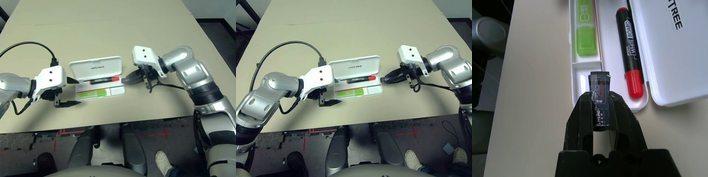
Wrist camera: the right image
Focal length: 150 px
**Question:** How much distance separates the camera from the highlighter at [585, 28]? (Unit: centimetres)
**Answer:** about 18.7cm

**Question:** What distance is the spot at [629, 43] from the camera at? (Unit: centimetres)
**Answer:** about 17.5cm

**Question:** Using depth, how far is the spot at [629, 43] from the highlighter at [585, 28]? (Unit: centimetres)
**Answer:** about 5.9cm

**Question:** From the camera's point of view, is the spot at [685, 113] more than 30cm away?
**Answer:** no

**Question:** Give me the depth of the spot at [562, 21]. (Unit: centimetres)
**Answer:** about 21.0cm

